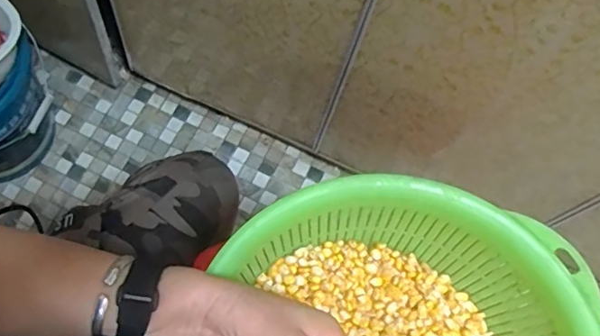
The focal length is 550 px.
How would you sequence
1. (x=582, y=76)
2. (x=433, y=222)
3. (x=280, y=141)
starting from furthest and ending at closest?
(x=280, y=141), (x=582, y=76), (x=433, y=222)

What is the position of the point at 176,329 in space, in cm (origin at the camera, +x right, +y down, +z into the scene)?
(-8.4, 10.9, 35.6)

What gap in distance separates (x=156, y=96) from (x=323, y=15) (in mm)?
516

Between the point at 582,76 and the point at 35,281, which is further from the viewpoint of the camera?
the point at 582,76

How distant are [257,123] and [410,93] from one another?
400 millimetres

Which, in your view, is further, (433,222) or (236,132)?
(236,132)

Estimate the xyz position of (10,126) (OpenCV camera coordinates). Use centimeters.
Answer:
(-49.1, -7.1, 88.8)

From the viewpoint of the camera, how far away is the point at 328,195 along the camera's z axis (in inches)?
17.73

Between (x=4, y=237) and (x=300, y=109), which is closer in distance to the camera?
(x=4, y=237)

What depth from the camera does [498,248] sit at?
1.503 ft

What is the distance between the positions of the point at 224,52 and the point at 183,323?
25.12 inches

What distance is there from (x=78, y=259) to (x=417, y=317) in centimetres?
28.8

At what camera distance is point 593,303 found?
1.413 feet

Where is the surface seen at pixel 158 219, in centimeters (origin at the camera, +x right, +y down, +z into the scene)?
(-15.0, 5.4, 56.3)

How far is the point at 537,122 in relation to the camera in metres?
0.737

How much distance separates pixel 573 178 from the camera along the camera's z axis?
808 millimetres

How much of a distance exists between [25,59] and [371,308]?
0.686 m

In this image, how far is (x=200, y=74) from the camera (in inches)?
44.80

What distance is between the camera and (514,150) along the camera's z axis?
815mm

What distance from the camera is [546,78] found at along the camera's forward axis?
665 mm

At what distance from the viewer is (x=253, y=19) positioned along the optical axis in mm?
798

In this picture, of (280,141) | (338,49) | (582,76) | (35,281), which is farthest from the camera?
(280,141)

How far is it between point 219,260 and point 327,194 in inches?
4.11
